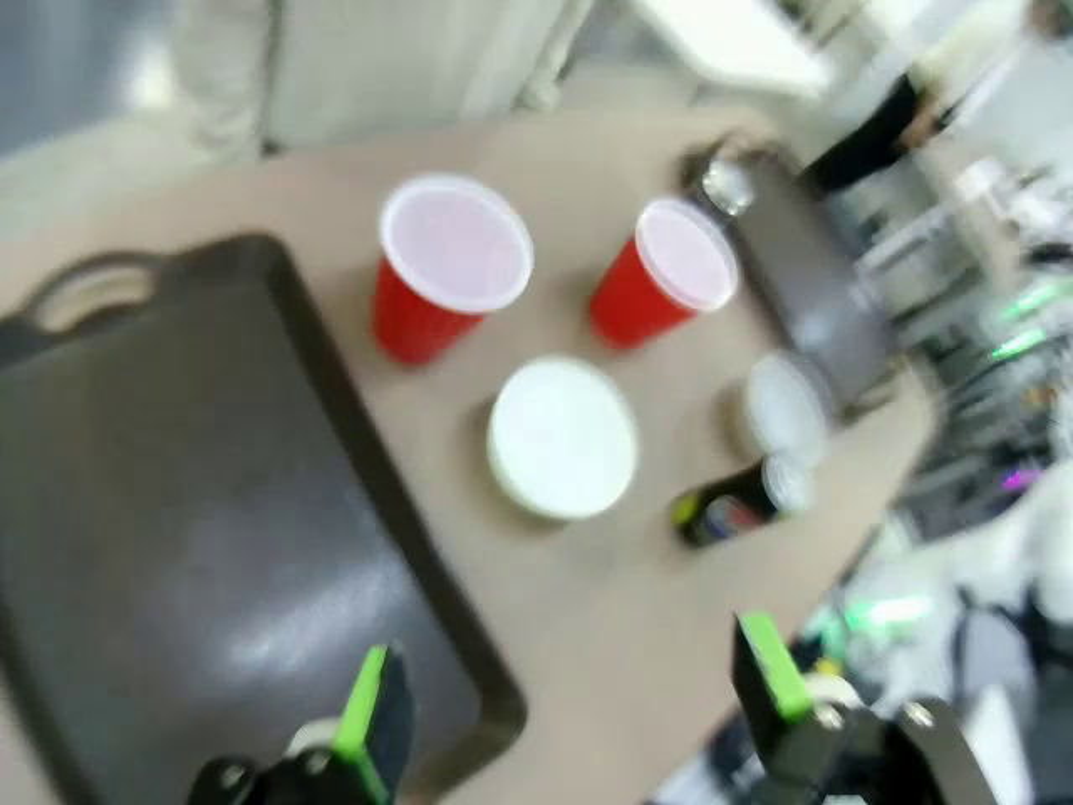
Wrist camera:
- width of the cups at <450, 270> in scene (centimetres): 9
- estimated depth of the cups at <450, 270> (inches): 16
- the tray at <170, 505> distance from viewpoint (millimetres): 322
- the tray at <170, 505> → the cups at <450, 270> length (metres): 0.23
